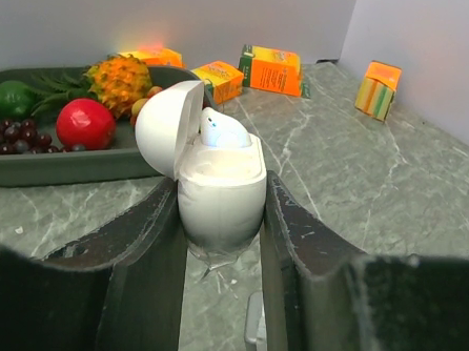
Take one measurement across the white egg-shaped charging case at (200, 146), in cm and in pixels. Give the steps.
Actual span ≈ 4.8 cm
Endpoints: (170, 88), (250, 243)
Span in pixels = √((250 − 170)² + (243 − 88)²) = 174 px
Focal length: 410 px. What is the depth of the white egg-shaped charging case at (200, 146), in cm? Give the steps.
Depth = focal length × actual span ÷ span in pixels = 410 × 4.8 ÷ 174 = 11.3 cm
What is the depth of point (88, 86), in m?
0.656
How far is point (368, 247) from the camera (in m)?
0.542
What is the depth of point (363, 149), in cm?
74.0
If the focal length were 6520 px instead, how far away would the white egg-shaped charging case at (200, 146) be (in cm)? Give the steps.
Depth = focal length × actual span ÷ span in pixels = 6520 × 4.8 ÷ 174 = 179.9 cm
